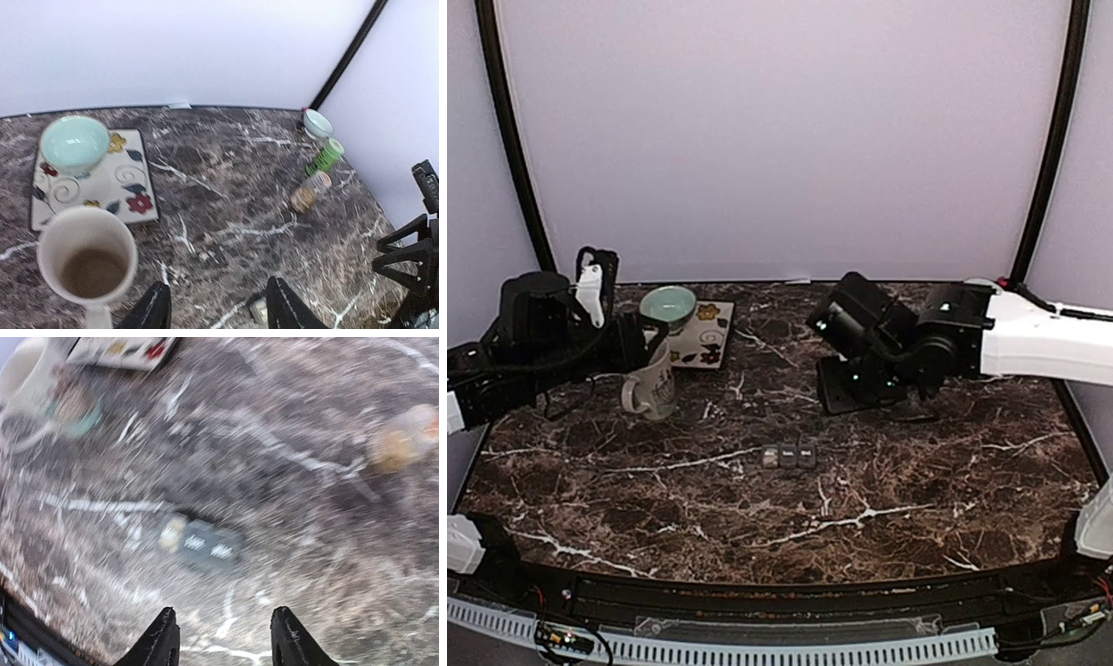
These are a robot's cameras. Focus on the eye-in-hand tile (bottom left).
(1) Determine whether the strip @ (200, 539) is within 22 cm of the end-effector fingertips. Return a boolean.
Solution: true
